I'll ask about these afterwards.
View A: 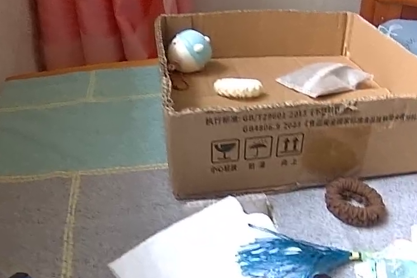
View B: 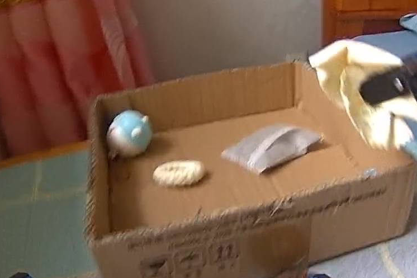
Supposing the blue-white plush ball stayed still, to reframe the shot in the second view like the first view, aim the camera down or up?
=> down
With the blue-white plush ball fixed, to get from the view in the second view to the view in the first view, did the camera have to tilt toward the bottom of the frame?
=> yes
